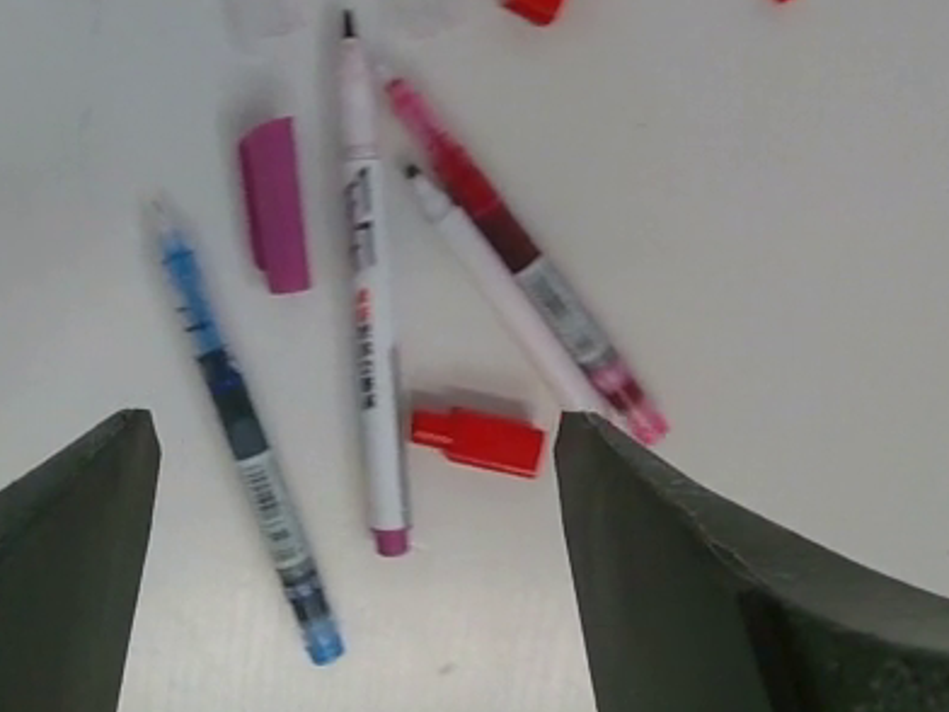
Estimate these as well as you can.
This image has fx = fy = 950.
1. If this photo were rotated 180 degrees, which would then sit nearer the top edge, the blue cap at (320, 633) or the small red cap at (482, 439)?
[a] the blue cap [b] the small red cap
[a] the blue cap
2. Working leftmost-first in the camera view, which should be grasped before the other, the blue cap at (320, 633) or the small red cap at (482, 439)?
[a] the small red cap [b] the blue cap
[b] the blue cap
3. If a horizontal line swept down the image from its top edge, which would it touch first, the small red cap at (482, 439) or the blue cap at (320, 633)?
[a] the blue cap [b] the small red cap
[b] the small red cap
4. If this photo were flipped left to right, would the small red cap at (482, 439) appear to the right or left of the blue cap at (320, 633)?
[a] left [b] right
[a] left
